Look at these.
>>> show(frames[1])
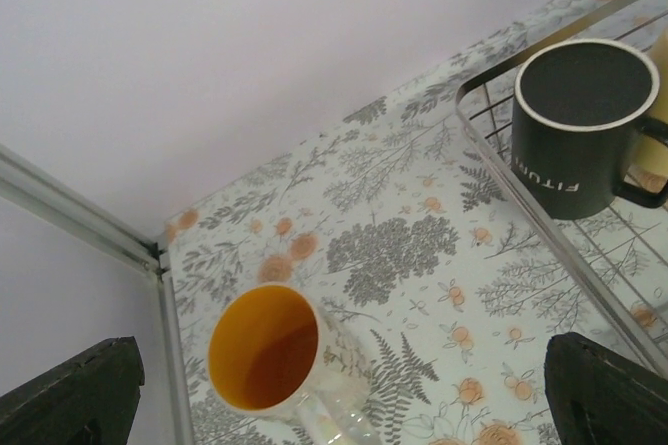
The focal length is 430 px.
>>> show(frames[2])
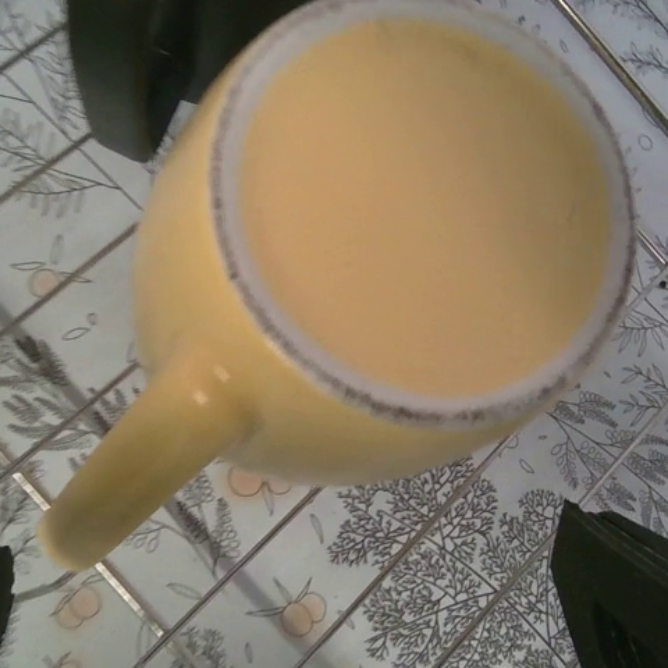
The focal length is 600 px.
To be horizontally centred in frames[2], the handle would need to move right.
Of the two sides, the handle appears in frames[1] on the right.
